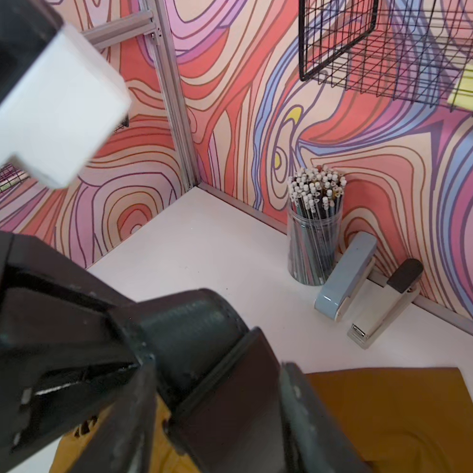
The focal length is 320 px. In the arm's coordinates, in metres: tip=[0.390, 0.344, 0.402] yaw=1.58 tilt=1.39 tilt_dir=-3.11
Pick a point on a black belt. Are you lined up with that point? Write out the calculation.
Black belt: at (200, 324)
Where the gripper would land if lowered straight down: below the image
Error right in the image ≈ -0.010 m
Error up in the image ≈ 0.022 m
Image right, in the arm's axes = (cos(yaw), sin(yaw)) = (cos(1.58), sin(1.58)) = (-0.009, 1.000)
Image up, in the arm's axes = (-sin(yaw), cos(yaw)) = (-1.000, -0.009)
Move = error right × image right + error up × image up = -0.010 × (-0.009, 1.000) + 0.022 × (-1.000, -0.009) = (-0.022, -0.010) m
New position = tip + move = (0.390, 0.344) + (-0.022, -0.010) = (0.368, 0.334) m
Length of the move = √((-0.022)² + (-0.010)²) = 0.024 m
Lined up (within 0.02 m)? 0.024 ≥ 0.02, so no
